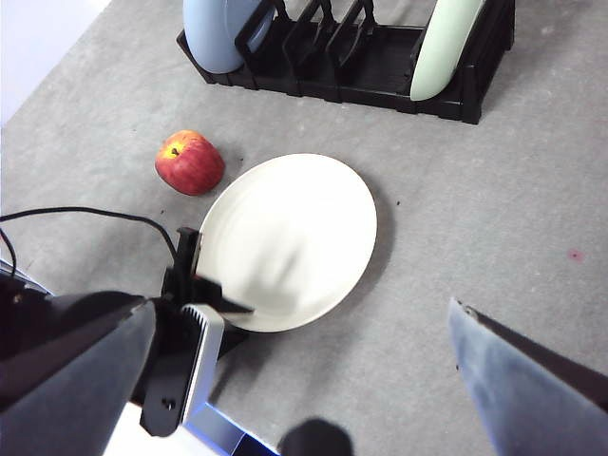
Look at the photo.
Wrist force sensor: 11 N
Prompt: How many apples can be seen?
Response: There is one apple.

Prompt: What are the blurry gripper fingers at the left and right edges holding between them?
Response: Nothing

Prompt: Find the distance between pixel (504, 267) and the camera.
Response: 368 millimetres.

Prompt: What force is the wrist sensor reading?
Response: 11 N

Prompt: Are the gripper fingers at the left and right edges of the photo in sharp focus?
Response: No, they look blurry.

